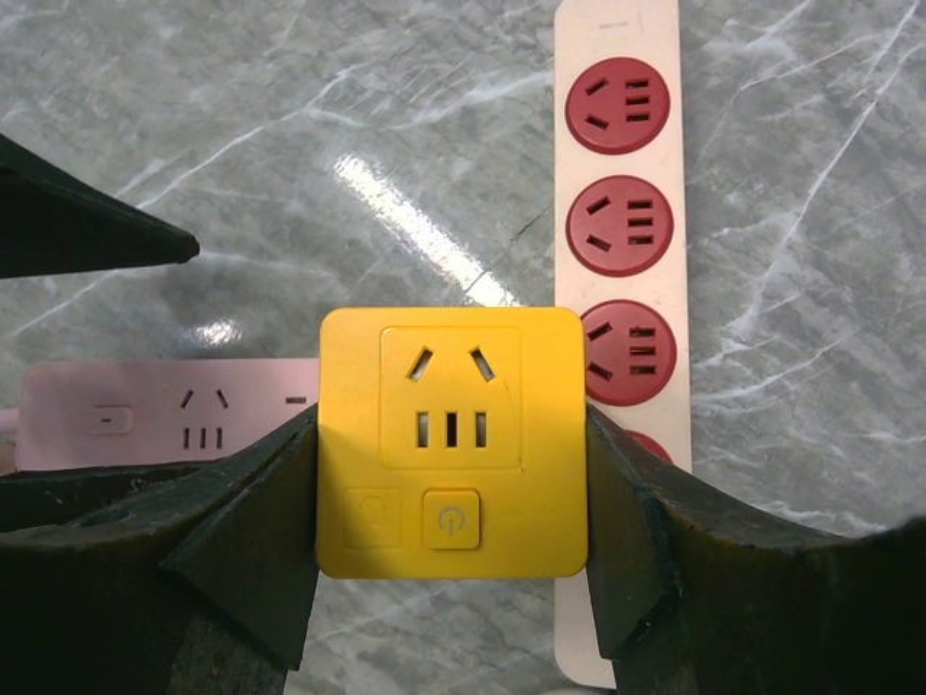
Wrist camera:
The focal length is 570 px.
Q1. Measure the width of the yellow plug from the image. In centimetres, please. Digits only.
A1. 5.7

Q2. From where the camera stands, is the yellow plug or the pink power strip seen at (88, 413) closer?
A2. yellow plug

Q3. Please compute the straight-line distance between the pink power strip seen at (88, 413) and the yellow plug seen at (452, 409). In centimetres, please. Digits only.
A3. 16.7

